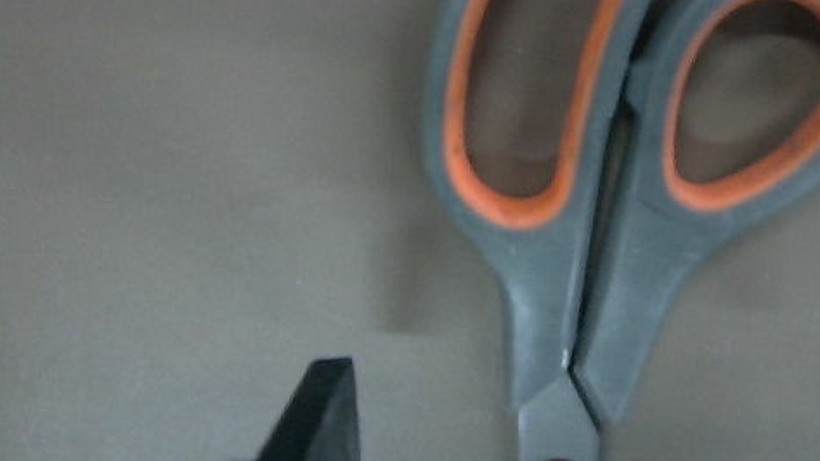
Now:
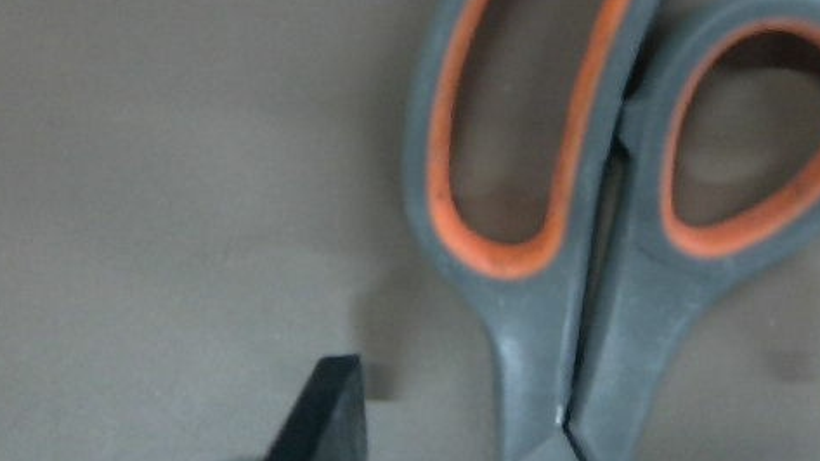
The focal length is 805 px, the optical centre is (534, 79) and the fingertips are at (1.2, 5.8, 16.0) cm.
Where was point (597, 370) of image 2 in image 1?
[601, 316]
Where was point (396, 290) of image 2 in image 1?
[412, 237]
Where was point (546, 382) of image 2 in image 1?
[554, 327]
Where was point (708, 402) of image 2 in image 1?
[705, 349]
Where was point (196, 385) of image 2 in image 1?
[223, 328]
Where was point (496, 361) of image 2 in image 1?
[506, 307]
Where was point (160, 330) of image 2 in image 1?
[190, 276]
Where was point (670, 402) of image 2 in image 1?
[669, 346]
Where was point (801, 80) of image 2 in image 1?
[797, 44]
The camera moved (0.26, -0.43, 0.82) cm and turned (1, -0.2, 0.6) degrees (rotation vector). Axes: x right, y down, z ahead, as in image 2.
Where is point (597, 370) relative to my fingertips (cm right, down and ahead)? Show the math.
In image 1: (601, 316)
Lens distortion: small
Corrected for the turn = (601, 316) rotated by (-1, 0.2, -0.6) degrees = (607, 331)
Parallax in y = 331 - 370 = -39 px
Pixels from centre = 331 - 79 = 252 px
Depth = (focal length * move down - pixels from centre * move ahead) / parallax = (805 * (-0.43) - 252 * 0.82) / (-39) = (-346.15 - 206.64) / (-39) = -552.79 / (-39) = 14.2 cm
Right of the camera = (x - centre x) * depth / focal length = (597 - 534) * 14.2 / 805 = 1.1 cm
Down from the camera = (y - centre y) * depth / focal length = (370 - 79) * 14.2 / 805 = 5.1 cm
From the fingertips = (right, down, depth) - fingertips = (1.1, 5.1, 14.2) - (1.2, 5.8, 16.0) = (-0.1, -0.7, -1.8) cm
If I closed now, would that point be between the fingertips? yes
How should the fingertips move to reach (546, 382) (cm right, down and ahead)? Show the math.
In image 1: (554, 327)
Lens distortion: small
Corrected for the turn = (554, 327) rotated by (-1, 0.2, -0.6) degrees = (560, 342)
Parallax in y = 342 - 382 = -40 px
Pixels from centre = 342 - 79 = 263 px
Depth = (focal length * move down - pixels from centre * move ahead) / parallax = (805 * (-0.43) - 263 * 0.82) / (-40) = (-346.15 - 215.66) / (-40) = -561.81 / (-40) = 14.0 cm
Right of the camera = (x - centre x) * depth / focal length = (546 - 534) * 14.0 / 805 = 0.2 cm
Down from the camera = (y - centre y) * depth / focal length = (382 - 79) * 14.0 / 805 = 5.3 cm
From the fingertips = (right, down, depth) - fingertips = (0.2, 5.3, 14.0) - (1.2, 5.8, 16.0) = (-1.0, -0.5, -2.0) cm
If I closed now, would that point be between the fingertips? yes
